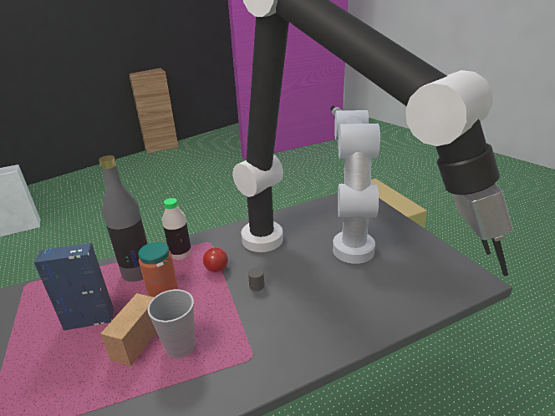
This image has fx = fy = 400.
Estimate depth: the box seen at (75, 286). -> 78.3 cm
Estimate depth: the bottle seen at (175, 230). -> 97.8 cm
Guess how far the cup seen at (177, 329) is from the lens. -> 71.3 cm
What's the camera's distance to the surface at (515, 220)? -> 225.1 cm
